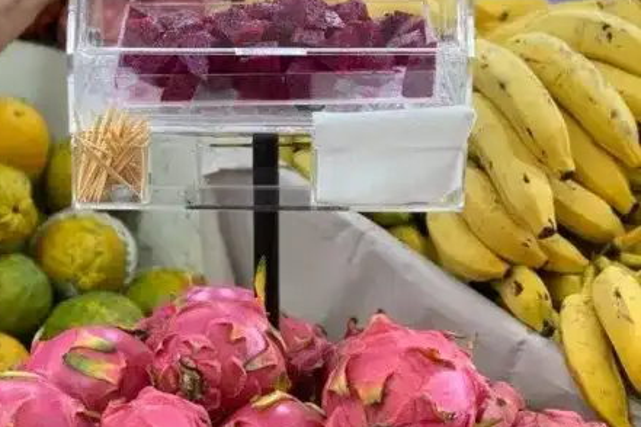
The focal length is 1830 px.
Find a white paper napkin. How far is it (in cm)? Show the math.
Pixel: (391, 157)
Edge pixels: (316, 166), (467, 145)
Apparent size = √((467 − 316)² + (166 − 145)²) = 152 px
Real size ≈ 10.7 cm
Depth = focal length × real size ÷ apparent size = 1830 × 10.7 ÷ 152 = 128.8 cm
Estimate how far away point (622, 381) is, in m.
1.577
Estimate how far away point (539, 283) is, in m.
1.655
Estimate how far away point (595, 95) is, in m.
1.684
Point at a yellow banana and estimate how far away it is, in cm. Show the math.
Pixel: (510, 169)
Edge pixels: (473, 98), (545, 231)
Apparent size = √((545 − 473)² + (231 − 98)²) = 151 px
Real size ≈ 13.7 cm
Depth = focal length × real size ÷ apparent size = 1830 × 13.7 ÷ 151 = 166.0 cm
